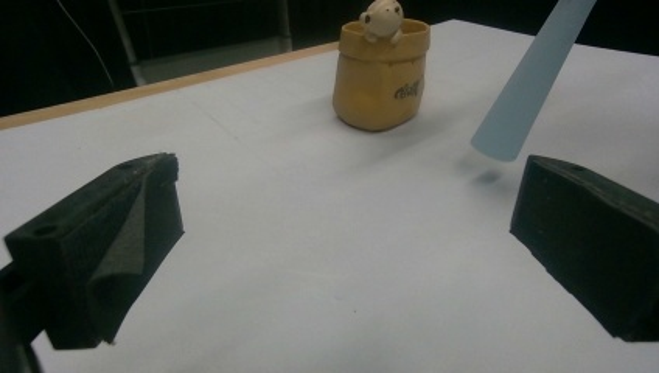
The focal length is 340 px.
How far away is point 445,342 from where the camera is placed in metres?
0.143

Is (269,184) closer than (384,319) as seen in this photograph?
No

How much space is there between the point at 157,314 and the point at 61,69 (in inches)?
58.46

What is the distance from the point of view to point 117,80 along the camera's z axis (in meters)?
1.413

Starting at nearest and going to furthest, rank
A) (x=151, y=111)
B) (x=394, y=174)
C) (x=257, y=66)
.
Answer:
(x=394, y=174) → (x=151, y=111) → (x=257, y=66)

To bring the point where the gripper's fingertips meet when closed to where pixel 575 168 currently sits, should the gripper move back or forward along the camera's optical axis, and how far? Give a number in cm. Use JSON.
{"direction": "back", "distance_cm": 2.7}

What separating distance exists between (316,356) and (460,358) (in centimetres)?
6.0

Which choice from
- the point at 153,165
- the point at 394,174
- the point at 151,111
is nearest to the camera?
the point at 153,165

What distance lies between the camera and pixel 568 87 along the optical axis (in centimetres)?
36.6

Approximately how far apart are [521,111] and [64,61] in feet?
5.180

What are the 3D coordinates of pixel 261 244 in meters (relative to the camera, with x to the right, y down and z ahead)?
(-0.039, 0.033, 0.191)

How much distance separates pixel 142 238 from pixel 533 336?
157 mm

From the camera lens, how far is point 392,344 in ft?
0.470

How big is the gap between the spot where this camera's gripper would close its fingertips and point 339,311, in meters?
0.079

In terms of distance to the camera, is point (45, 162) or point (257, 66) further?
point (257, 66)

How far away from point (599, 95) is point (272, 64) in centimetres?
39.4

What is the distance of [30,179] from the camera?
0.244m

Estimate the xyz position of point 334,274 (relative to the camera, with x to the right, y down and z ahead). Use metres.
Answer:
(0.002, 0.045, 0.173)

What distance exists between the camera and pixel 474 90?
36.4 centimetres

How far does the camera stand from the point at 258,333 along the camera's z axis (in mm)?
148

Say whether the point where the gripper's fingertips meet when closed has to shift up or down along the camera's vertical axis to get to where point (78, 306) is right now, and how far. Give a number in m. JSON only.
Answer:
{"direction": "down", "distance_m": 0.025}

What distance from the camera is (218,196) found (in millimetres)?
226

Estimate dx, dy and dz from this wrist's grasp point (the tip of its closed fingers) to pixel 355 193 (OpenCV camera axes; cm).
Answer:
(1.2, 0.9, 11.9)

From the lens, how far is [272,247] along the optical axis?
7.42 inches

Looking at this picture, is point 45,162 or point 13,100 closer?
point 45,162

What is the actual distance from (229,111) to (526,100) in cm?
25.6

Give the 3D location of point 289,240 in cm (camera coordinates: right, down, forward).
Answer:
(-2.3, 3.0, 19.3)
